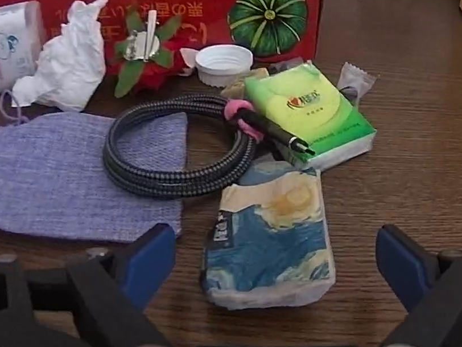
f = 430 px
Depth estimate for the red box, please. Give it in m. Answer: About 0.301 meters.
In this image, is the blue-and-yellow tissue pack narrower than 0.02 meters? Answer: No.
